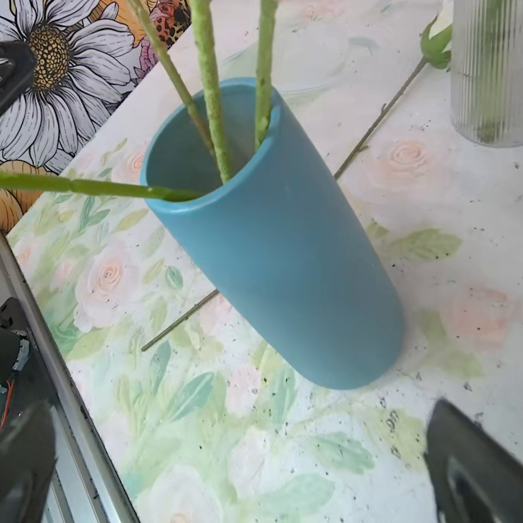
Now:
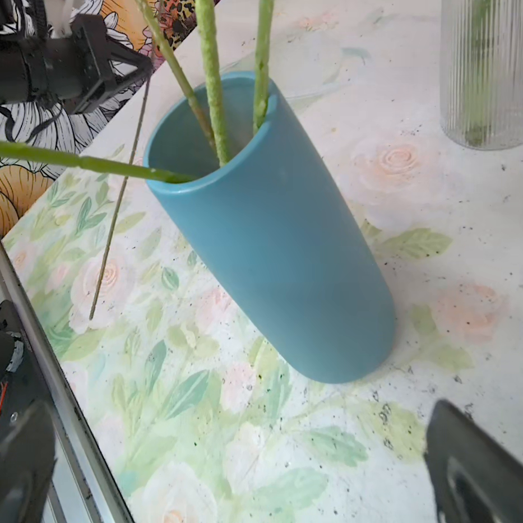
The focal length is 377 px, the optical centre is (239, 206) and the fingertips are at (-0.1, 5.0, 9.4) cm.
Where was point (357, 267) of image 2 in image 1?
[362, 274]
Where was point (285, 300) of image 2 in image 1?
[289, 310]
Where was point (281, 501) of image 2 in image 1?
[287, 508]
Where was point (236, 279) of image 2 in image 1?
[238, 294]
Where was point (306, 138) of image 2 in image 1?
[311, 148]
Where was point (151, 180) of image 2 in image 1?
[148, 198]
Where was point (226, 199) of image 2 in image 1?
[228, 216]
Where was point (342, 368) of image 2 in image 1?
[348, 373]
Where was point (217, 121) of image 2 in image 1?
[217, 134]
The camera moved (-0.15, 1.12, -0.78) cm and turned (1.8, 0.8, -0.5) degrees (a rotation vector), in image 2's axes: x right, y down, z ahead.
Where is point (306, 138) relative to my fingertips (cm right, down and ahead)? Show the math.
In image 1: (311, 148)
Lens distortion: small
With the camera's turn undone = (311, 148) rotated by (-1.8, -0.8, 0.5) degrees = (306, 161)
Shift in y = 161 - 138 = 23 px
Pixels from centre = 161 - 206 = -45 px
Depth = (focal length · move down - pixels from centre · move ahead) / shift = (377 · 1.12 - (-45) · (-0.78)) / 23 = (422.24 - 35.1) / 23 = 387.14 / 23 = 16.8 cm
Right of the camera = (x - centre x) · depth / focal length = (306 - 239) · 16.8 / 377 = 3.0 cm
Down from the camera = (y - centre y) · depth / focal length = (138 - 206) · 16.8 / 377 = -3.0 cm
Offset = (right, down, depth) - fingertips = (3.0, -3.0, 16.8) - (-0.1, 5.0, 9.4) = (3.1, -8.0, 7.4) cm
Between the fingers? no
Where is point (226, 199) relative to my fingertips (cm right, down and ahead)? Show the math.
In image 1: (228, 216)
Lens distortion: small
With the camera's turn undone = (228, 216) rotated by (-1.8, -0.8, 0.5) degrees = (223, 228)
Shift in y = 228 - 199 = 29 px
Pixels from centre = 228 - 206 = 22 px
Depth = (focal length · move down - pixels from centre · move ahead) / shift = (377 · 1.12 - 22 · (-0.78)) / 29 = (422.24 - (-17.16)) / 29 = 439.4 / 29 = 15.2 cm
Right of the camera = (x - centre x) · depth / focal length = (226 - 239) · 15.2 / 377 = -0.5 cm
Down from the camera = (y - centre y) · depth / focal length = (199 - 206) · 15.2 / 377 = -0.3 cm
Offset = (right, down, depth) - fingertips = (-0.5, -0.3, 15.2) - (-0.1, 5.0, 9.4) = (-0.4, -5.3, 5.8) cm
Between the fingers? no
